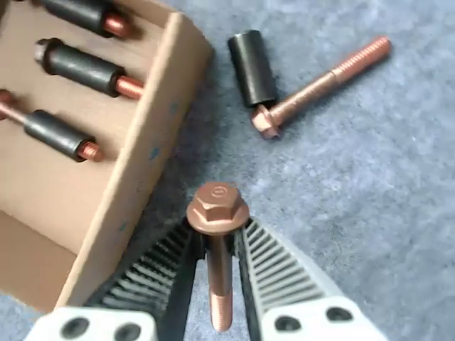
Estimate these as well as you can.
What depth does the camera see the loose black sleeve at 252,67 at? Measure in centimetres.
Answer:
15.7
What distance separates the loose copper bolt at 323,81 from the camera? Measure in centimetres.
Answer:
15.7
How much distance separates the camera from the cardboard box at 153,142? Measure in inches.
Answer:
6.0
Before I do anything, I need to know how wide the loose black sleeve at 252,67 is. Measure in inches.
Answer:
0.7
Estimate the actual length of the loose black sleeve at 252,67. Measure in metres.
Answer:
0.035
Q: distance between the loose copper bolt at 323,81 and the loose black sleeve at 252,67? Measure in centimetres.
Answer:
3.5
